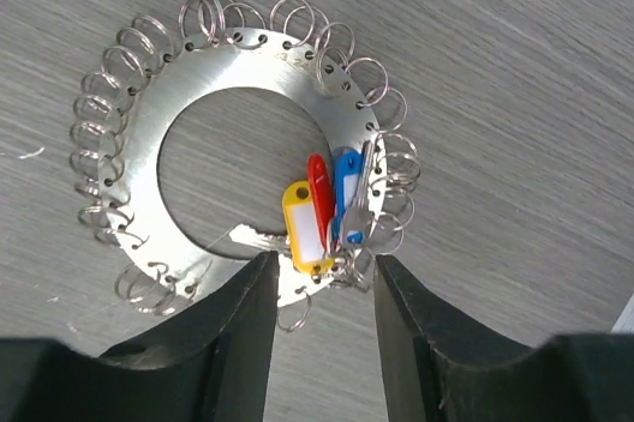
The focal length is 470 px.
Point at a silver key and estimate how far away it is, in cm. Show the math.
Location: (358, 218)
Endpoints: (351, 247), (374, 147)
Span in pixels = √((374 - 351)² + (247 - 147)²) = 103 px
Physical span ≈ 5.2 cm
Depth = focal length × physical span / span in pixels = 470 × 5.2 / 103 = 23.7 cm
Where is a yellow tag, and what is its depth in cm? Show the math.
Location: (307, 249)
Endpoints: (289, 186), (317, 274)
Span in pixels = √((317 - 289)² + (274 - 186)²) = 92 px
Physical span ≈ 4.7 cm
Depth = focal length × physical span / span in pixels = 470 × 4.7 / 92 = 24.0 cm
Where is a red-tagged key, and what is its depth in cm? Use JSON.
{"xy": [321, 190], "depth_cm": 23.0}
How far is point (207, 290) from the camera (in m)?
0.242
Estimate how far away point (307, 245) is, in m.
0.236
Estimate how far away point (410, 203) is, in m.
0.249
